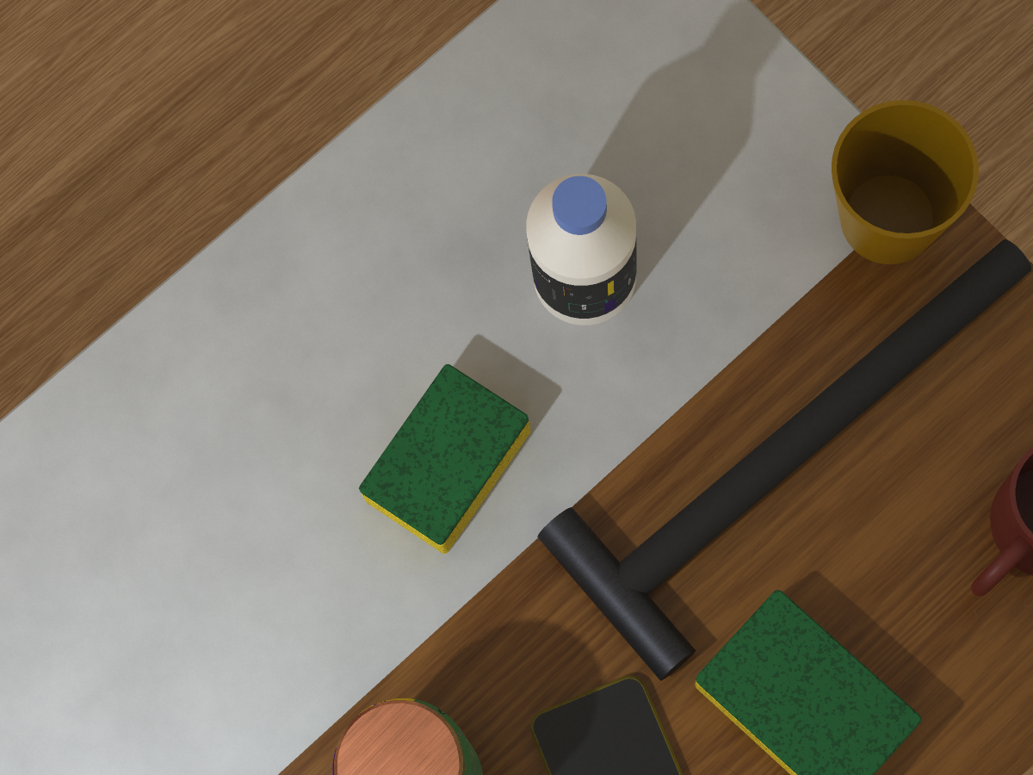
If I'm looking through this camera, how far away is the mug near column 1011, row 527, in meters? 1.31 m
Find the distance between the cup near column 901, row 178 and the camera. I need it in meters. 1.42 m
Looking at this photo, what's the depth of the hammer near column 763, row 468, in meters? 1.36 m
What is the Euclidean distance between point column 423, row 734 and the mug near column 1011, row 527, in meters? 0.35 m
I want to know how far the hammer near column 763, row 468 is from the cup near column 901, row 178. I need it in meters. 0.21 m
